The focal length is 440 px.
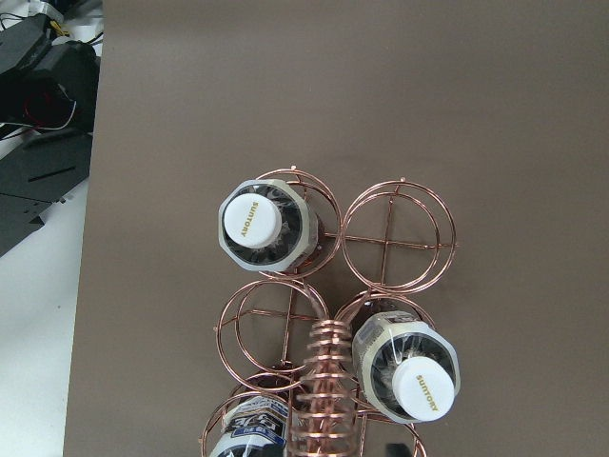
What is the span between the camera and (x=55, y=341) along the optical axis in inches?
22.56

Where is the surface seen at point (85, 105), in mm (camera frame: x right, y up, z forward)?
(-257, 147, 516)

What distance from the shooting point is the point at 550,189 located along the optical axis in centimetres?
43.9

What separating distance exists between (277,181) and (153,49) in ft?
0.980

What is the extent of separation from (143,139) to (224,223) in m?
0.263

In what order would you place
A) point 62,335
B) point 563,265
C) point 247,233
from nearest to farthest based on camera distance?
point 247,233 < point 563,265 < point 62,335

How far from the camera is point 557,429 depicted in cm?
42.4

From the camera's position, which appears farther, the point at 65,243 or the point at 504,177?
the point at 65,243

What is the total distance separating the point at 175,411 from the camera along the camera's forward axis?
17.99 inches

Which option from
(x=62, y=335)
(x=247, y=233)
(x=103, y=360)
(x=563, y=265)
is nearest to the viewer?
(x=247, y=233)

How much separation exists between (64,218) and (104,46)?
0.229 metres

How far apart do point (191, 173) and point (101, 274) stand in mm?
145

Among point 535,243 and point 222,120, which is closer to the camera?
point 535,243

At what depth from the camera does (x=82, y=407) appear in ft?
1.526

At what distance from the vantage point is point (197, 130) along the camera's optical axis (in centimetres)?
47.4

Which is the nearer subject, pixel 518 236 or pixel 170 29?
pixel 518 236

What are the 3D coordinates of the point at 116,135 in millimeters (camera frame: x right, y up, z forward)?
(-205, 104, 481)

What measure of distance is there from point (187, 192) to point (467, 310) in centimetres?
31.1

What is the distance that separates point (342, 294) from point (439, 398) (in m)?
0.221

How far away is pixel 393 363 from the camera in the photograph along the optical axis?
25.7cm

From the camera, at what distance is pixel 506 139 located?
44.7 cm

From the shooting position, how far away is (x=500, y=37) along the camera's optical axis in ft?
1.488

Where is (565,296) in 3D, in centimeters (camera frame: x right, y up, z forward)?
(25.5, -6.4, 43.2)
